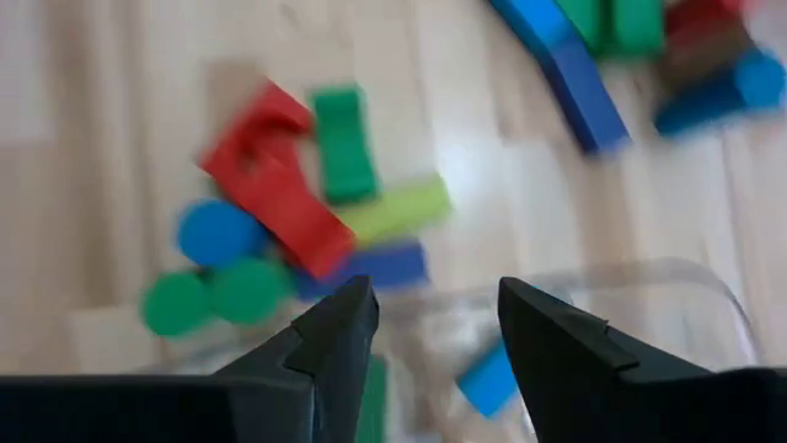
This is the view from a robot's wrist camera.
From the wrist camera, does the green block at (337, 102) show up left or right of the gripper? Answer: Left.
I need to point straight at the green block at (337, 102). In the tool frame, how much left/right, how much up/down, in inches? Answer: Move 1.8 inches left and 1.6 inches up.
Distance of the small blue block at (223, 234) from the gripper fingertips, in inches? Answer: I estimate 4.5 inches.
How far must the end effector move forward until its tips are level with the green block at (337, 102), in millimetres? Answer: It's 131 millimetres.
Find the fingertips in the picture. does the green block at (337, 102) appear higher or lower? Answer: In the picture, the green block at (337, 102) appears higher than the fingertips.
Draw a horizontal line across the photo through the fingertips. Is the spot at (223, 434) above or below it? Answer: The spot at (223, 434) appears below the fingertips in the photo.
